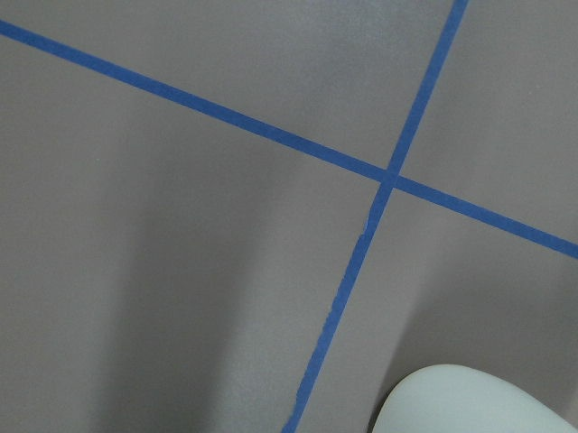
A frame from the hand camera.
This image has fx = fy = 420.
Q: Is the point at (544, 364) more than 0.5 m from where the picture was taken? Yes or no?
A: No
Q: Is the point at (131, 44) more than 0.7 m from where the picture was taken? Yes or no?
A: No
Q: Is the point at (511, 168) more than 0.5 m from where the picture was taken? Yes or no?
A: No
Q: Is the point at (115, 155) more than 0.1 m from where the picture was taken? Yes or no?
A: Yes
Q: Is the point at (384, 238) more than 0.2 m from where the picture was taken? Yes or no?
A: Yes
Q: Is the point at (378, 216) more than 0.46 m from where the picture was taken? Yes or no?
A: No
